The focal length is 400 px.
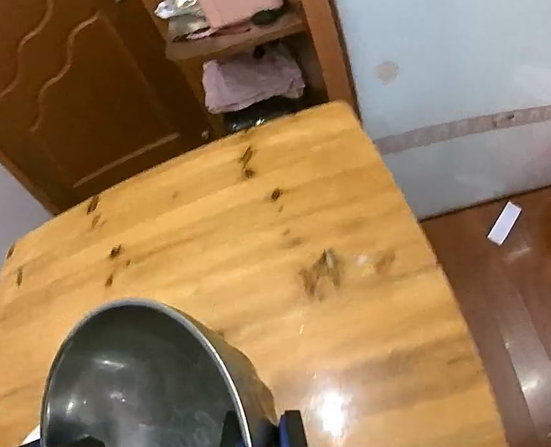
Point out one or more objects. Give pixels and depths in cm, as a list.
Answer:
- bowl (144, 392): 14.3 cm
- shelf (234, 32): 81.0 cm

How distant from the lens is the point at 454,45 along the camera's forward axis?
773 mm

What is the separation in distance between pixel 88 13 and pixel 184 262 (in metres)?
1.143

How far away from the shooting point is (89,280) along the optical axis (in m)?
0.505

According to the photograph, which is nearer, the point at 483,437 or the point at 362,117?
the point at 483,437

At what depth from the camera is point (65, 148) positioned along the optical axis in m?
1.459

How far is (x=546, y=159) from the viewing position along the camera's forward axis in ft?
3.535

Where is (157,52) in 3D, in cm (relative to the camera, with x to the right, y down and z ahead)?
(-40.4, -63.7, 128.6)

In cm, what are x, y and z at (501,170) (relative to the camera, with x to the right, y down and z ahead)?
(70.7, -20.6, 109.7)

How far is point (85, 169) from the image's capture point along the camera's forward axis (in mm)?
1568

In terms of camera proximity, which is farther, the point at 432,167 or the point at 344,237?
the point at 432,167

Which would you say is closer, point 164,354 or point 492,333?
point 164,354

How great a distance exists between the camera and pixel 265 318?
0.387m

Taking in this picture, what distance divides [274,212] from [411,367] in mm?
245

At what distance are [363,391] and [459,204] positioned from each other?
1.049 metres

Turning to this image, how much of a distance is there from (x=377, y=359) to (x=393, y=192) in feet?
0.666

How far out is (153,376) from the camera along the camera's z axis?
0.144 metres

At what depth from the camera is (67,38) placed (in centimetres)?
114.2
